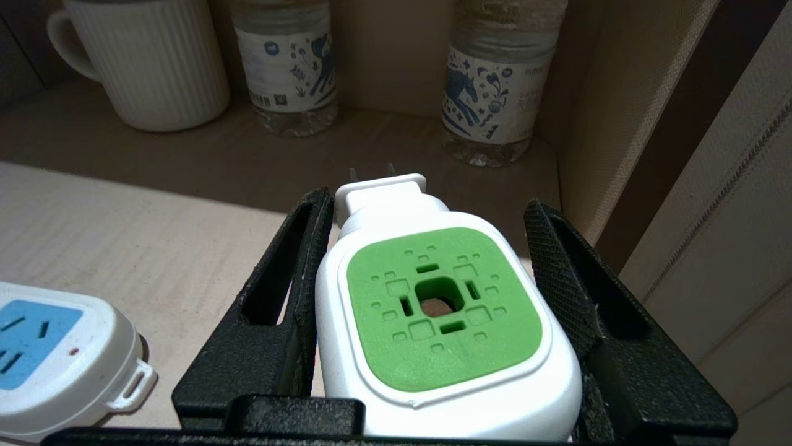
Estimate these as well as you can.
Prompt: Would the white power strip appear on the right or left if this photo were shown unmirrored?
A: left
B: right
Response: A

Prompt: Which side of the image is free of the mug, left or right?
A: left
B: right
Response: B

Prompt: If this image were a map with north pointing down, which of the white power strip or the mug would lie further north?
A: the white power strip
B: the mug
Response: A

